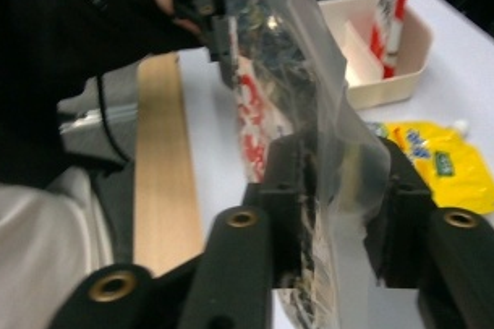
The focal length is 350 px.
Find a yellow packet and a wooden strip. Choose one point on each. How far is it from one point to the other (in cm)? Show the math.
Yellow packet: at (449, 164), depth: about 38.7 cm
Wooden strip: at (169, 235), depth: about 37.5 cm
Gap in the image plane: about 31.4 cm
Depth gap = 38.7 - 37.5 = 1.2 cm
Straight-line distance = sqrt(gap in the image plane^2 + depth gap^2) = sqrt(31.4^2 + 1.2^2) = 31.4 cm
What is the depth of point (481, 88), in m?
0.490
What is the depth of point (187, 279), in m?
0.065
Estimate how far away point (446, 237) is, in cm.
6.6
